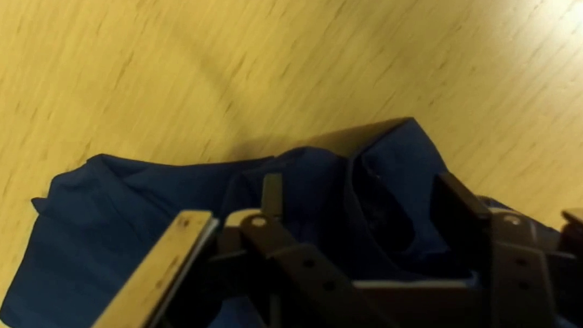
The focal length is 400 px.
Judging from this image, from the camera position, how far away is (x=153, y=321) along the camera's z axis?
8.3 centimetres

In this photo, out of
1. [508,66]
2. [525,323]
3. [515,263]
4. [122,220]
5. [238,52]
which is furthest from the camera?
[122,220]

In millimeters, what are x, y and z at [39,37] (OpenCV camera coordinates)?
(-156, -78, 244)

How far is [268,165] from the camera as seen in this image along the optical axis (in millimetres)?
210

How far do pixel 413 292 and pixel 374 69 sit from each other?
0.141m

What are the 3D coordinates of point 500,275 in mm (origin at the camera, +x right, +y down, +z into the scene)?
(48, 25, 91)

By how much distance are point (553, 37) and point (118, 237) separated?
268 millimetres

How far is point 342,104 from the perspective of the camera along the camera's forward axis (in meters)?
0.218

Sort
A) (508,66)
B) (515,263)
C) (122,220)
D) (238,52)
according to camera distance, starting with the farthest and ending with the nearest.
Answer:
(122,220)
(238,52)
(508,66)
(515,263)

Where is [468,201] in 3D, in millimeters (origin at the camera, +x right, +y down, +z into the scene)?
(61, 13, 137)

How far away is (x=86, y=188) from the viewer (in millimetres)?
253

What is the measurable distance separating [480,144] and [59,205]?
26.0 cm

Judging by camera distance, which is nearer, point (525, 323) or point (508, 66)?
point (525, 323)

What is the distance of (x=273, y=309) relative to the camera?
0.351 ft

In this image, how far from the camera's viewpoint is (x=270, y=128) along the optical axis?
0.231 metres

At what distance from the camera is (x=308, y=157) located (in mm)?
202

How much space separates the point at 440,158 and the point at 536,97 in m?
0.055

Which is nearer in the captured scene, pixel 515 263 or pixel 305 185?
pixel 515 263

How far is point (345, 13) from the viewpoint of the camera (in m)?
0.205

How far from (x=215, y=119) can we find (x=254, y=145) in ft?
0.092

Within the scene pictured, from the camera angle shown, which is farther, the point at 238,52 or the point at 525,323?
the point at 238,52

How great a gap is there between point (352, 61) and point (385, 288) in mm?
142

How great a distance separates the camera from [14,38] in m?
0.248
